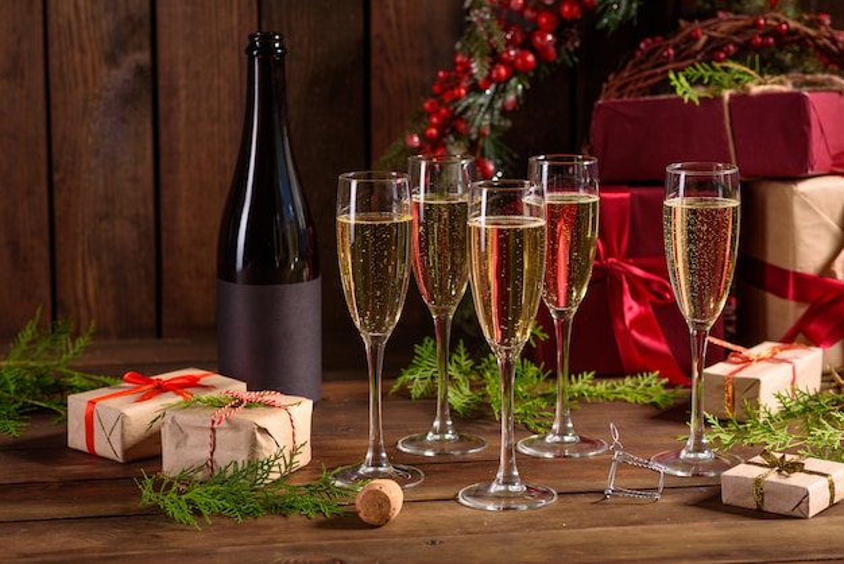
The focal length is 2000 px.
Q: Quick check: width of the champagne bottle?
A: 0.08 m.
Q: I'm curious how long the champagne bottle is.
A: 0.30 m.
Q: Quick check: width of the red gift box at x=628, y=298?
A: 0.16 m.
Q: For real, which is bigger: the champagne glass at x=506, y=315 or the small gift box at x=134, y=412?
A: The champagne glass.
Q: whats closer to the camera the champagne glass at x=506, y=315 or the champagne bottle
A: The champagne glass.
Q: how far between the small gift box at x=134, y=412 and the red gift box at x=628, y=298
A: 0.46 m.
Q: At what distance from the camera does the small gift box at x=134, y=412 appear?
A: 1.53 m.
